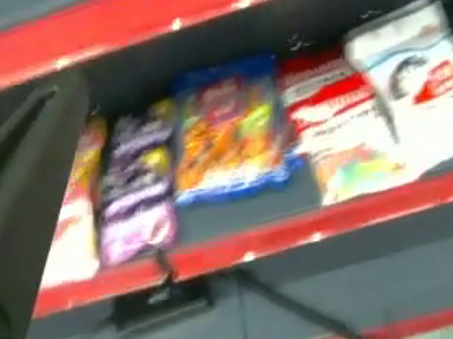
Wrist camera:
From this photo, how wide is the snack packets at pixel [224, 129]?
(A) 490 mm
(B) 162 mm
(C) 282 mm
B
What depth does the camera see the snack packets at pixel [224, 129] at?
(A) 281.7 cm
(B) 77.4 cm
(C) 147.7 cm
B
